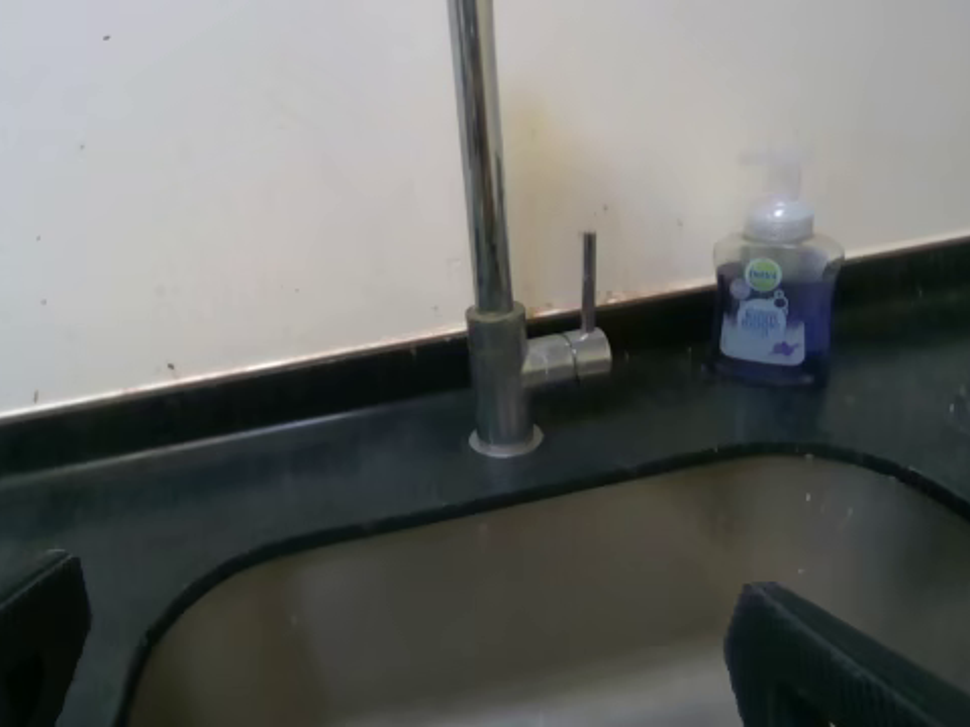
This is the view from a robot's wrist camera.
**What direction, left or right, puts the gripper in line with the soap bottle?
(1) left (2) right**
2

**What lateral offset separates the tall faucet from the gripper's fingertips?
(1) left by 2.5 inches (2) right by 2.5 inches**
2

